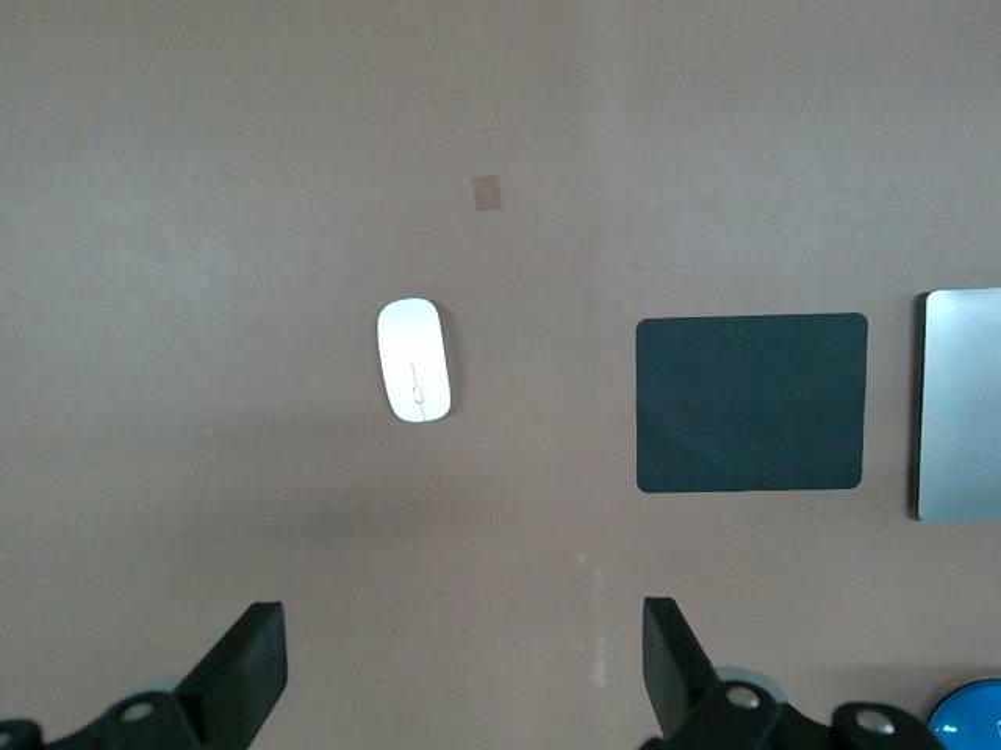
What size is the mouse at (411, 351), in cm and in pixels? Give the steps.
True span ~ 11.2 cm
Opposite edges: (404, 298), (422, 421)
Apparent span = sqrt((422 - 404)**2 + (421 - 298)**2) = 124 px
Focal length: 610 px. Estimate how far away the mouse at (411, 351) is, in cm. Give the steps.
Distance = focal length * true span / apparent span = 610 * 11.2 / 124 = 55.1 cm
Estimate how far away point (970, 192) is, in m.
0.514
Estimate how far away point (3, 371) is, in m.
0.571
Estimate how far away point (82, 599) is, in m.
0.600
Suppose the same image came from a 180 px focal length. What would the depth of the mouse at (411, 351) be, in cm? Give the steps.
Distance = focal length * true span / apparent span = 180 * 11.2 / 124 = 16.3 cm
